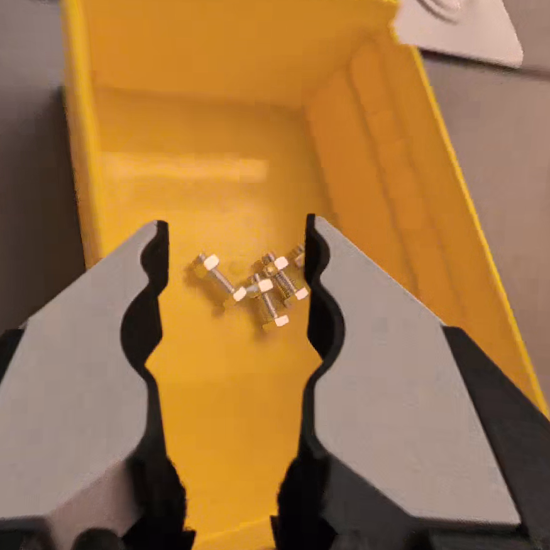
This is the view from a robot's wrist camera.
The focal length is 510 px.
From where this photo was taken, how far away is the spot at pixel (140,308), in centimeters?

9.9 cm.

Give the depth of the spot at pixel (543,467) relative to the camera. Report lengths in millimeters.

72 mm.

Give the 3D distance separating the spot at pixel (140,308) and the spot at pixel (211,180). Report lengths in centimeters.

25.2 cm.

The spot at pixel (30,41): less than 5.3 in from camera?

No.

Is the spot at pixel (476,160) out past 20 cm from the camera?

Yes.

